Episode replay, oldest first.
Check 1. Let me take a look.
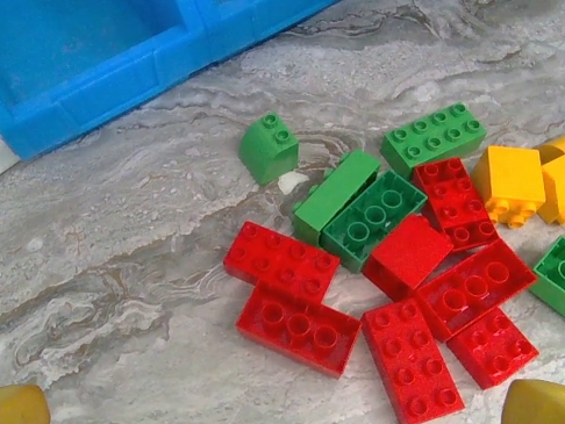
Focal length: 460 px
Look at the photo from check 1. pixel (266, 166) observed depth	12.1 inches
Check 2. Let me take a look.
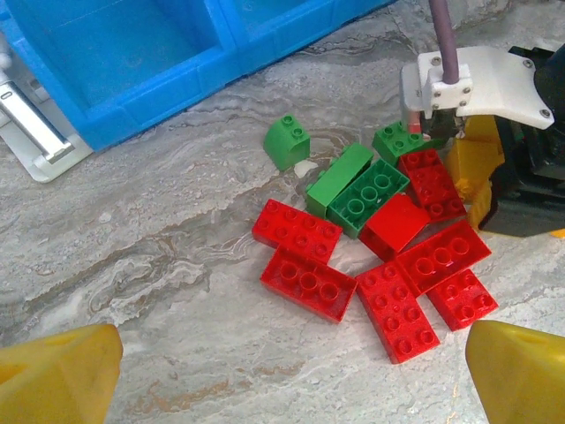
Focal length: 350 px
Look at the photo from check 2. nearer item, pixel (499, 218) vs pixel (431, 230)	pixel (499, 218)
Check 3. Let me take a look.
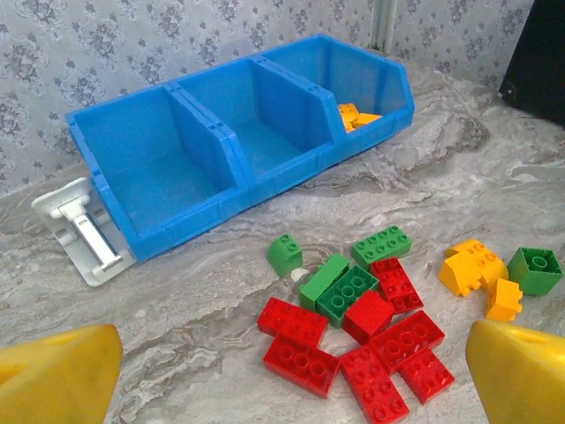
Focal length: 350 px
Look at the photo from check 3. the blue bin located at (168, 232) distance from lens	15.9 inches
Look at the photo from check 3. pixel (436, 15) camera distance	30.9 inches
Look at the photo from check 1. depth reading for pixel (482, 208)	11.2 inches
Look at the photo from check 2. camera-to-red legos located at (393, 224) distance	10.0 inches
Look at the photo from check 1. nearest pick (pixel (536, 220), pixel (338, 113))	pixel (536, 220)
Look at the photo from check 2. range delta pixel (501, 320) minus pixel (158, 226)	-1.7 inches
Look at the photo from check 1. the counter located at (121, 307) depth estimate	11.0 inches
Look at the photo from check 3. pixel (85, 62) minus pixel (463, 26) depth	-8.3 inches
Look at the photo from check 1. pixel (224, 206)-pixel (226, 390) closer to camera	pixel (226, 390)
